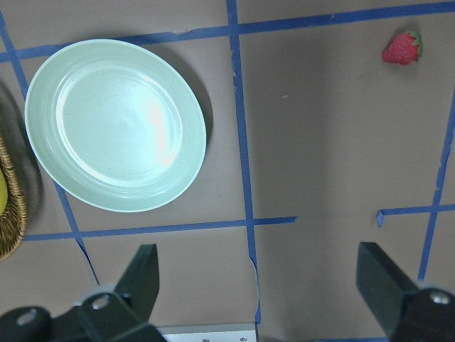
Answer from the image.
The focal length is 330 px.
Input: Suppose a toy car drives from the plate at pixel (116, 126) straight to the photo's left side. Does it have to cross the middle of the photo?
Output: No
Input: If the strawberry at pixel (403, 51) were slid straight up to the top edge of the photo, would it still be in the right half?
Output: Yes
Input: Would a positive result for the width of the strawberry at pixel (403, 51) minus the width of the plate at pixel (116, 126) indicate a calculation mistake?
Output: Yes
